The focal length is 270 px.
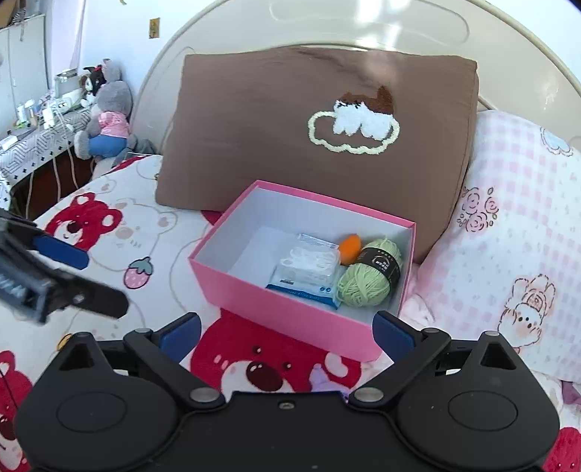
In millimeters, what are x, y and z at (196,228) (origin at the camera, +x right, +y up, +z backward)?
(-198, 18, -563)

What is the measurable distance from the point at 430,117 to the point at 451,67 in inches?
3.77

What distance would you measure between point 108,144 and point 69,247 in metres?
0.976

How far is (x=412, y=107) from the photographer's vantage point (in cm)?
35.5

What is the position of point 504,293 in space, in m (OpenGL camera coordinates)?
(0.330, -0.082, -0.325)

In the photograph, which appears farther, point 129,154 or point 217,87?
point 129,154

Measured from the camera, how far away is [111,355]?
71 mm

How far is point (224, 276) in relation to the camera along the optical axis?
344 mm

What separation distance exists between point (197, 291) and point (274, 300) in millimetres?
186

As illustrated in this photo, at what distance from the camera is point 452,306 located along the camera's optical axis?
14.25 inches

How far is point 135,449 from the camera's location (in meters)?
0.034

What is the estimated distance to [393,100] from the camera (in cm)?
36.6

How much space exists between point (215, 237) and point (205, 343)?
0.162 metres

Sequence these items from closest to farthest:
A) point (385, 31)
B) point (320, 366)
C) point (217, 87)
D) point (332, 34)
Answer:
point (320, 366), point (385, 31), point (332, 34), point (217, 87)

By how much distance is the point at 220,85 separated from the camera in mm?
515

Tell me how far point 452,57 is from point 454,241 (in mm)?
297

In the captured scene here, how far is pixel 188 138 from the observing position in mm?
542

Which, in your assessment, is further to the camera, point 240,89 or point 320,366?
point 240,89

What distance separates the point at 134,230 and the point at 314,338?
1.495ft

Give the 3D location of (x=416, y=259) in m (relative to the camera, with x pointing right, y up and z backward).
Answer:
(0.228, -0.040, -0.466)

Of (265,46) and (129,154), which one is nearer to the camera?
(265,46)

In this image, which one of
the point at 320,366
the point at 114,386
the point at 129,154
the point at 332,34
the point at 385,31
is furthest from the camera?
the point at 129,154

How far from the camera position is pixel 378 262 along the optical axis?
39.9 cm
